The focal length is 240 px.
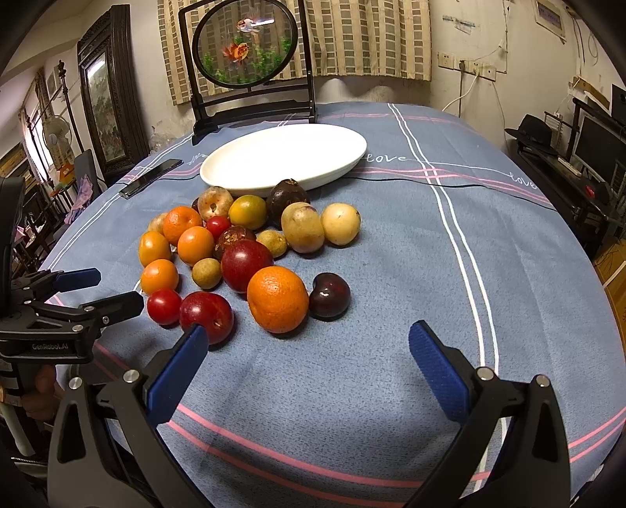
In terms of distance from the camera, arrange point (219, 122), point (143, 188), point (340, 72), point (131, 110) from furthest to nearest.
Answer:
1. point (131, 110)
2. point (340, 72)
3. point (219, 122)
4. point (143, 188)

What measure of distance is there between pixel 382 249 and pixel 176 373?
0.185 meters

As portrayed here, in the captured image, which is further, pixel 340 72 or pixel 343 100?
pixel 343 100

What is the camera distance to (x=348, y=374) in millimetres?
133

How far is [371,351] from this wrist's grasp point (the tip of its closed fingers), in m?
0.048

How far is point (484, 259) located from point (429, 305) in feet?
0.276

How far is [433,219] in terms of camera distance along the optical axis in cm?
23.0

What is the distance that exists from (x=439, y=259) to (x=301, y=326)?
132mm

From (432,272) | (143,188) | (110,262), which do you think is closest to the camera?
(432,272)

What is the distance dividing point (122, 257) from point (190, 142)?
49.1 cm

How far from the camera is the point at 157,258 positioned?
0.204 meters

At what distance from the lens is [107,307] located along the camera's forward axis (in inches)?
4.34

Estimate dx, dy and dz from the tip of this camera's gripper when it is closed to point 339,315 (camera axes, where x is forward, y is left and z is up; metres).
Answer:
(0.037, -0.020, -0.006)

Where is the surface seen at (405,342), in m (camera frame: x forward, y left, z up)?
(0.143, -0.063, -0.058)

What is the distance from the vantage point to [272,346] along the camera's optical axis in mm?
152

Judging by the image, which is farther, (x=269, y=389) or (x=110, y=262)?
(x=110, y=262)

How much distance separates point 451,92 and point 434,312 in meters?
1.280

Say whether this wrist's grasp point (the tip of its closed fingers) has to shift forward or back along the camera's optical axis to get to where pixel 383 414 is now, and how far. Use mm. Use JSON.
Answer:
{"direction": "back", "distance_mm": 19}

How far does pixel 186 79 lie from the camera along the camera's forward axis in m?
1.010

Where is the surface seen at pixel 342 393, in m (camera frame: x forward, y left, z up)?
(0.124, -0.019, -0.082)

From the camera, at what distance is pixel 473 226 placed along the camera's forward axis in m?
0.215

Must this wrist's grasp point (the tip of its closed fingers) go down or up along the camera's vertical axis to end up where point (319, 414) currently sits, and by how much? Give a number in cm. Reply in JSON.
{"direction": "down", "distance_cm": 5.4}

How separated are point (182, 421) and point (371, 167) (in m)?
0.359

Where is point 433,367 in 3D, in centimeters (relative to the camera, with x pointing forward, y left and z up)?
(7.9, -4.9, -4.5)

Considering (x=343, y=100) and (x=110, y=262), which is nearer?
(x=110, y=262)

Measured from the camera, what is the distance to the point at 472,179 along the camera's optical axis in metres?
0.272

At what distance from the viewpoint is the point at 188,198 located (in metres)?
0.328
